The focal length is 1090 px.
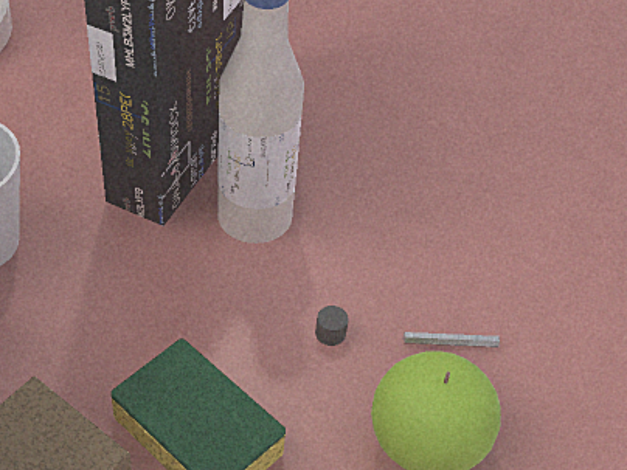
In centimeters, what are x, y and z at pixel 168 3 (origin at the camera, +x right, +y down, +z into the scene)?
(-9.6, -15.2, 72.5)

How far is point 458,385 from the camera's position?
69.9cm

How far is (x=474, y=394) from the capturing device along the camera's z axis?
0.699 meters

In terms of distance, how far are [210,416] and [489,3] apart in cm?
55.0

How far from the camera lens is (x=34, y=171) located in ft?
2.943

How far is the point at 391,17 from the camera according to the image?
3.472 feet

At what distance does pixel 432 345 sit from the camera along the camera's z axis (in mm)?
812

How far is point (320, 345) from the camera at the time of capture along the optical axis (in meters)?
0.804

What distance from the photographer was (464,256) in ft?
2.856

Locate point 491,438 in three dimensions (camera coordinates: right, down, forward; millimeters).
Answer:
(113, 130, 705)

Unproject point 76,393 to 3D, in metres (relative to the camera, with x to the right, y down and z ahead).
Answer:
(-0.167, 0.112, 0.760)

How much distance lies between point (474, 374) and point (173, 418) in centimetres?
19.7

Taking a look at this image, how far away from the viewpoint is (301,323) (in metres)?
0.816

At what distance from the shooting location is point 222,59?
2.792 feet
